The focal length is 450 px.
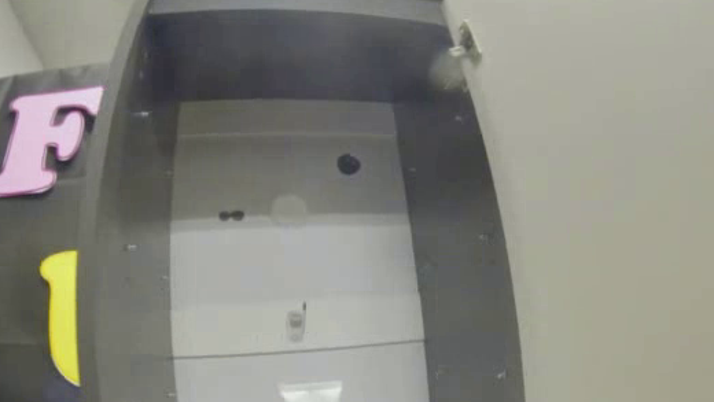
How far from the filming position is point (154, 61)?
492 mm

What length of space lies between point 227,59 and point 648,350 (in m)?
0.630

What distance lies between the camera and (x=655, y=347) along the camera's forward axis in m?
0.212

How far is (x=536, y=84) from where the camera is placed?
13.98 inches

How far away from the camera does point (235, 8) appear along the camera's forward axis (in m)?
0.475

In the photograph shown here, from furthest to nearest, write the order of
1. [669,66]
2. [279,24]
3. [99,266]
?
[279,24], [99,266], [669,66]

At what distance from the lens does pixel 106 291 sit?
303 millimetres

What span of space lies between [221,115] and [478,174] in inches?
18.17

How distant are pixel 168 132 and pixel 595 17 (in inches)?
22.91

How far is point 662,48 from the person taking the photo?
214 millimetres

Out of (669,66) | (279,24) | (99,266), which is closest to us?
(669,66)

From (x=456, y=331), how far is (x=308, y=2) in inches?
20.12

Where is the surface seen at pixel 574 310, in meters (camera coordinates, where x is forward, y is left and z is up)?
(0.296, -0.168, -0.088)

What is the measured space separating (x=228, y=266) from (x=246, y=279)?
0.034m

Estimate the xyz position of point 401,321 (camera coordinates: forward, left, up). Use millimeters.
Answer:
(642, -69, -208)

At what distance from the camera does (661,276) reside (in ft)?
0.718

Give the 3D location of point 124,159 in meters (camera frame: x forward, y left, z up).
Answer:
(0.383, 0.223, 0.055)

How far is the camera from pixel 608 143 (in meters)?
0.272

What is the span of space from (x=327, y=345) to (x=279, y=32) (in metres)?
0.503

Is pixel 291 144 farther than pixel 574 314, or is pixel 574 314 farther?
pixel 291 144

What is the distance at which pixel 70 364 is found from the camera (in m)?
0.659

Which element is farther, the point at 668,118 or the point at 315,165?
the point at 315,165

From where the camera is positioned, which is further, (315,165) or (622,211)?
(315,165)
